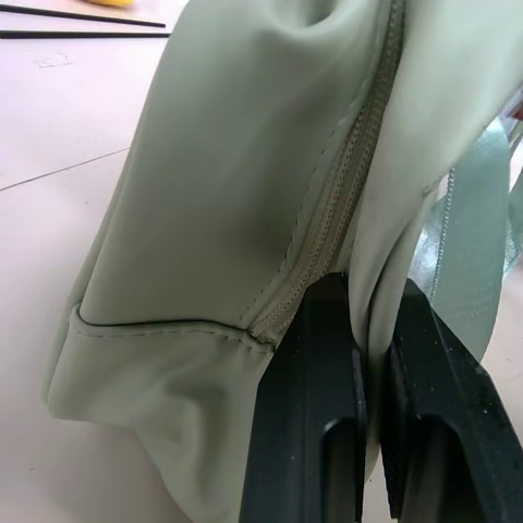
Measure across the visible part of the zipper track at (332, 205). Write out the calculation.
Physical size ~ 6.6 cm
Edges: (274, 341), (400, 51)
Apparent size = sqrt((400 - 274)**2 + (341 - 51)**2) = 316 px
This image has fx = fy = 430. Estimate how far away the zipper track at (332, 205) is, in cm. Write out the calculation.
Distance from the camera = focal length * physical size / apparent size = 430 * 6.6 / 316 = 9.0 cm
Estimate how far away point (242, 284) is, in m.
0.097
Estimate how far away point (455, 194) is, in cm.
11.2
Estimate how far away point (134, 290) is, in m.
0.092
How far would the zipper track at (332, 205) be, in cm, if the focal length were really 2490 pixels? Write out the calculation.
Distance from the camera = focal length * physical size / apparent size = 2490 * 6.6 / 316 = 52.0 cm
